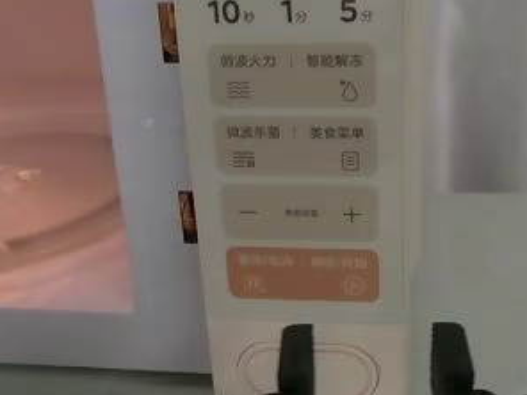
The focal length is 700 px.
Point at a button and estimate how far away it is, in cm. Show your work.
Location: (275, 212)
Edge pixels: (223, 212), (376, 212)
Size in pixels = 376 − 223 = 153 px
Physical size ≈ 5.8 cm
Distance = focal length × physical size / size in pixels = 700 × 5.8 / 153 = 26.5 cm
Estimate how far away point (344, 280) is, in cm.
27.0
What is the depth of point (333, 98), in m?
0.25
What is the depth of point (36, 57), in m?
0.59
